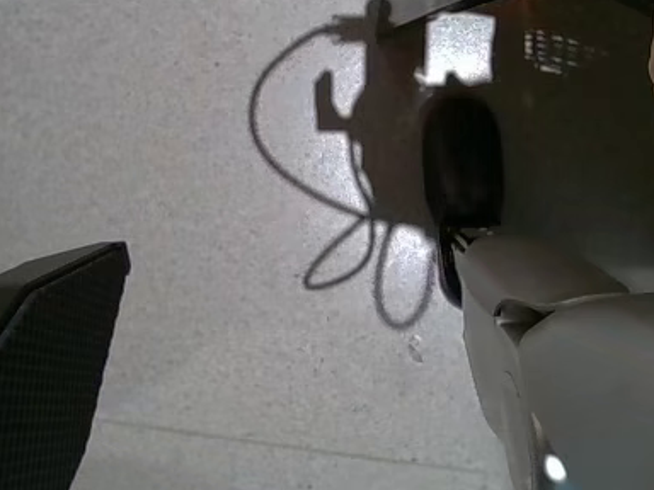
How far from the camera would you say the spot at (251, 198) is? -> 56.5 cm
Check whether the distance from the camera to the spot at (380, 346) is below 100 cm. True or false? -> True
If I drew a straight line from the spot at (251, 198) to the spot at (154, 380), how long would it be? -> 19.1 cm
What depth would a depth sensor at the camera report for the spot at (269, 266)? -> 57.6 cm
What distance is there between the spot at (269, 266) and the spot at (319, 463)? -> 18.5 cm
